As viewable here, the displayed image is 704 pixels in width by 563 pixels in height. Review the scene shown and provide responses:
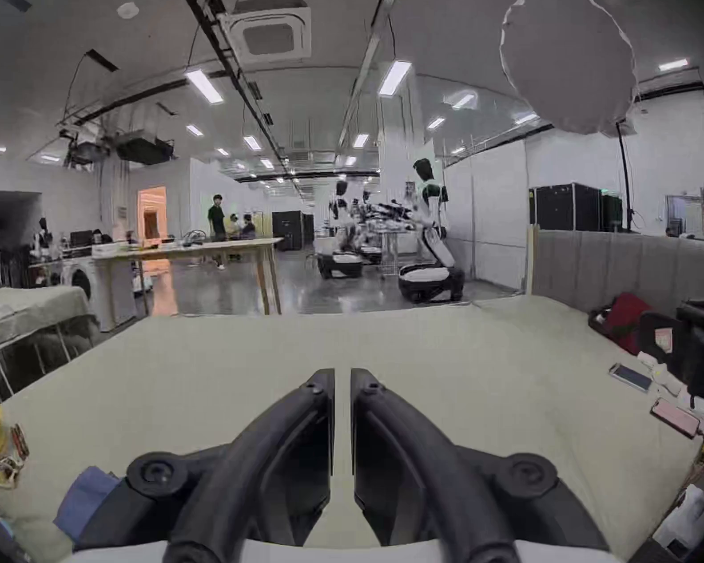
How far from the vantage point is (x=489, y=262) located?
118.40 inches

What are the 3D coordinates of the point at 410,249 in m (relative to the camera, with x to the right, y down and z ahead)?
(1.220, -0.663, 5.173)

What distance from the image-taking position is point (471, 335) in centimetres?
79.4

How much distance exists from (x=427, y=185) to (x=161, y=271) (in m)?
6.156

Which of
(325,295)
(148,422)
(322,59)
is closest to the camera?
(148,422)

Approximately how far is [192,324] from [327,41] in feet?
19.066

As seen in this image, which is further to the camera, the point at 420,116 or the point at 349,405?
the point at 420,116

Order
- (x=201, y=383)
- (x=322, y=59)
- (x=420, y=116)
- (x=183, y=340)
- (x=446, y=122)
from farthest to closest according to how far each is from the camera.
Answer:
(x=446, y=122)
(x=420, y=116)
(x=322, y=59)
(x=183, y=340)
(x=201, y=383)

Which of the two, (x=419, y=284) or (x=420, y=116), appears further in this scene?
(x=420, y=116)

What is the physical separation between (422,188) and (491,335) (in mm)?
2024

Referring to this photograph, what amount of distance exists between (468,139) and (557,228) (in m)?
5.963

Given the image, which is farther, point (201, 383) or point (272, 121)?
point (272, 121)

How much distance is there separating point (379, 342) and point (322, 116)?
8459mm

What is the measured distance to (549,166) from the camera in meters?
5.358

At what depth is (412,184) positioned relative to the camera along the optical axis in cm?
567.4

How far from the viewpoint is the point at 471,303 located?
1.142 meters

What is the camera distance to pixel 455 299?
2.559 m

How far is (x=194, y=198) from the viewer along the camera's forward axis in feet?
18.932

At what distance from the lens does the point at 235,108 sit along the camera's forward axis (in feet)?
18.541

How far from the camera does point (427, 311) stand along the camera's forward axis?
3.564 feet

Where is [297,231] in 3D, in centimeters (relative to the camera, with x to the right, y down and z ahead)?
(-166.2, -149.9, 746.3)

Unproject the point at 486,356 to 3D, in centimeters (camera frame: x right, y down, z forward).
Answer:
(38.4, 22.0, 64.3)

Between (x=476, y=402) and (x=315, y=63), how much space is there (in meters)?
6.955
